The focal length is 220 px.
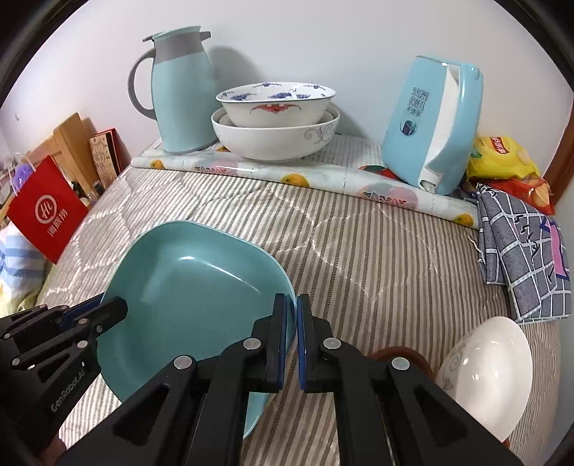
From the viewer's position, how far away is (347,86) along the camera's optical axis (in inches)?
12.60

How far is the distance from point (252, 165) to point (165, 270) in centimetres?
19.0

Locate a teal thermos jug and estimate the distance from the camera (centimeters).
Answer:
(179, 93), 26.4 centimeters

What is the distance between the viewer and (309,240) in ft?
0.788

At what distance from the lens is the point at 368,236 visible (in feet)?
0.800

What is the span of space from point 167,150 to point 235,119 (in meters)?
0.181

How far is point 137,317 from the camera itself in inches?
5.36

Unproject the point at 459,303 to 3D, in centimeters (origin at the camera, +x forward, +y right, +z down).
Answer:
(19.0, 18.9, 6.7)

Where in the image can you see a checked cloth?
[520, 258]

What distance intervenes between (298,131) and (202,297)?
207mm

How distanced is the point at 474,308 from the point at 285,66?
1.572 ft

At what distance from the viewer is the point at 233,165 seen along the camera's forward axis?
0.292 m

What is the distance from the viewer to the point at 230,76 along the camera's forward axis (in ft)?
1.107

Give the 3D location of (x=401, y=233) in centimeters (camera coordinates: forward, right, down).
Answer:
(24.7, 13.4, -1.3)

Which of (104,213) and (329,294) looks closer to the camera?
(329,294)

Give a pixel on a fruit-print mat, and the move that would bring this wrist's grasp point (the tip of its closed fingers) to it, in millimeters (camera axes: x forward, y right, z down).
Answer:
(323, 179), offset (141, 39, -119)

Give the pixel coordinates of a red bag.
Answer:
(47,211)

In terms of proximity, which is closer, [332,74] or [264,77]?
[332,74]

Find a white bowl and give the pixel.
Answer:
(484, 369)

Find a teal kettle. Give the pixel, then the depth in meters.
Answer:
(434, 125), 0.208 meters

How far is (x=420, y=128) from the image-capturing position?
22.7 cm

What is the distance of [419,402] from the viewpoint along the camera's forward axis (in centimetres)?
4.9

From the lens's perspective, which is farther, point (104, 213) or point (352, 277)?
point (104, 213)
